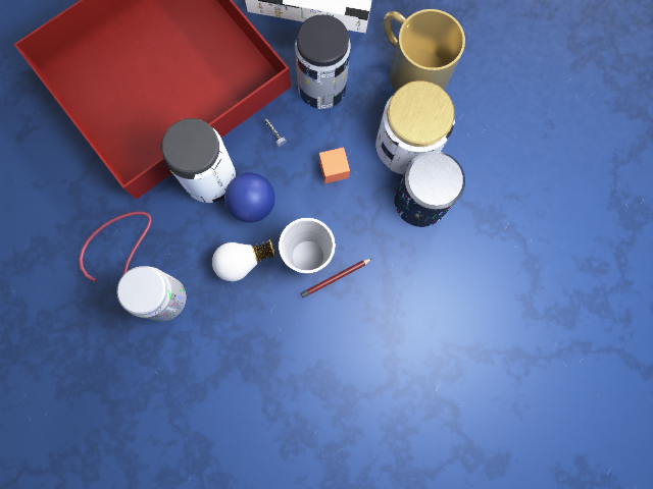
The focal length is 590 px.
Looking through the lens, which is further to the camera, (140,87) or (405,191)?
(140,87)

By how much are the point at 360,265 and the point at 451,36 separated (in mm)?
332

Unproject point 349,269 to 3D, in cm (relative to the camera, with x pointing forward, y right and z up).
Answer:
(80.1, 3.1, -3.4)

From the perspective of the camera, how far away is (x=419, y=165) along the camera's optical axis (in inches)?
28.44

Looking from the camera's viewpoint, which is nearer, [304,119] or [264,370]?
[264,370]

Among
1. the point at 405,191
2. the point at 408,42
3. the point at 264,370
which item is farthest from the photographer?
the point at 408,42

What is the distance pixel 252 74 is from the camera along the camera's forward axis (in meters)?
0.856

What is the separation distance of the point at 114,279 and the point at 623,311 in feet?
2.267

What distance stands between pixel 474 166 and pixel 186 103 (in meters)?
0.421

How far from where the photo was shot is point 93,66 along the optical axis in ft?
2.805

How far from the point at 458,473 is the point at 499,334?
18.7 centimetres

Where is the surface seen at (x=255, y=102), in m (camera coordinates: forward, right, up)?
(0.819, -0.098, 0.197)

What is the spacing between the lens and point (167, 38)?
0.865 metres

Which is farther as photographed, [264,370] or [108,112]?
[108,112]

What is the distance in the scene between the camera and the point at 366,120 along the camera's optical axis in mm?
849

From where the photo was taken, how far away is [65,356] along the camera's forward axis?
2.566 ft

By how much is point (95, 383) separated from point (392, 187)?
0.477 metres

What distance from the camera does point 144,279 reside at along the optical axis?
0.694m

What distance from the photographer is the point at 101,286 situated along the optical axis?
80.0 centimetres

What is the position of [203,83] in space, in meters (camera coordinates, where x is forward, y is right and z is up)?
(0.853, -0.177, 0.233)

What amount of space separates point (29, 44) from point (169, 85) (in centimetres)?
19.4

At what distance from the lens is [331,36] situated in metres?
0.721

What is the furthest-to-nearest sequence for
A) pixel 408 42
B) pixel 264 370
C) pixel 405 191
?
pixel 408 42 > pixel 264 370 > pixel 405 191
